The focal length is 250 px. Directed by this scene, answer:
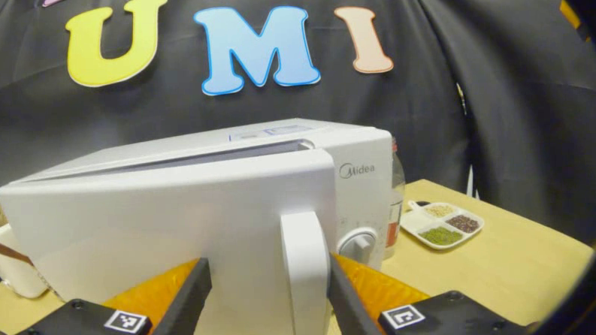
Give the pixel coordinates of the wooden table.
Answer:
(502, 269)

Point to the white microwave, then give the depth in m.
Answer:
[201,209], 0.117 m

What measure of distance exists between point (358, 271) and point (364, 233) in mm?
119

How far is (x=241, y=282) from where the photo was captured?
0.432ft

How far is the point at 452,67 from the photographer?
782mm

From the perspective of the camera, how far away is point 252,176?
0.12 metres

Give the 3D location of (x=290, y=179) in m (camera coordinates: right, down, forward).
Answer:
(-0.004, 0.007, 0.125)

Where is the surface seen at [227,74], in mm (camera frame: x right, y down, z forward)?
(-187, -288, 589)

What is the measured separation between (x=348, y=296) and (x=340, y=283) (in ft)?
0.04

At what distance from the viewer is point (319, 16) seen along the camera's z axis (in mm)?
662

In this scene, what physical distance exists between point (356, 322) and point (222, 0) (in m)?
0.84

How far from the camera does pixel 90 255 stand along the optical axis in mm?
111

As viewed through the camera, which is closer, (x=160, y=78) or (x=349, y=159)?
(x=349, y=159)

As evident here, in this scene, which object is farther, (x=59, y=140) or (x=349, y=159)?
(x=59, y=140)

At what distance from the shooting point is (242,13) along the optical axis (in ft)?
1.89

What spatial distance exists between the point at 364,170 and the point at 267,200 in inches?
4.30

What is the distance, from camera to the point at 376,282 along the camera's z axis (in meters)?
0.10

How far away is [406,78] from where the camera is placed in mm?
794

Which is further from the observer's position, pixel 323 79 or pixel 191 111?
pixel 323 79
